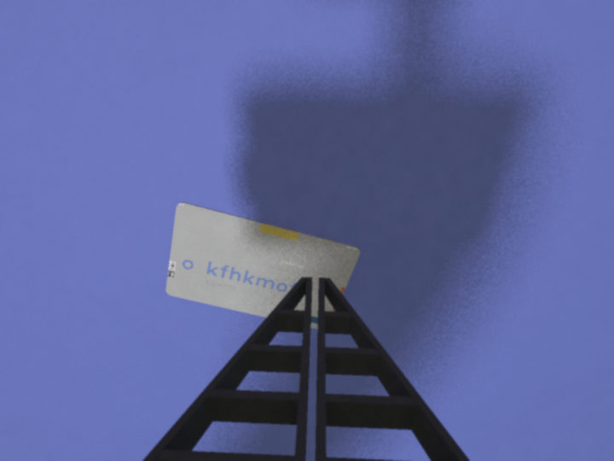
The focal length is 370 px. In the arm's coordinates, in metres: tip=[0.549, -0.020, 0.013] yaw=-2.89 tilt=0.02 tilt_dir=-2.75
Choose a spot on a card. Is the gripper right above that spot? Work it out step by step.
Card: at (249, 261)
Going straight down, the gripper lands at: (315, 196)
Error right in the picture ≈ -0.032 m
Error up in the picture ≈ -0.034 m
Picture right, in the arm's axes = (cos(yaw), sin(yaw)) = (cos(-2.89), sin(-2.89)) = (-0.969, -0.249)
Picture up, in the arm's axes = (-sin(yaw), cos(yaw)) = (0.249, -0.969)
Move = error right × picture right + error up × picture up = -0.032 × (-0.969, -0.249) + (-0.034) × (0.249, -0.969) = (0.023, 0.041) m
Goal = tip + move = (0.549, -0.020) + (0.023, 0.041) = (0.572, 0.021) m
Distance to move = √(0.023² + 0.041²) = 0.047 m
Lined up (within 0.02 m)? 0.047 ≥ 0.02, so no
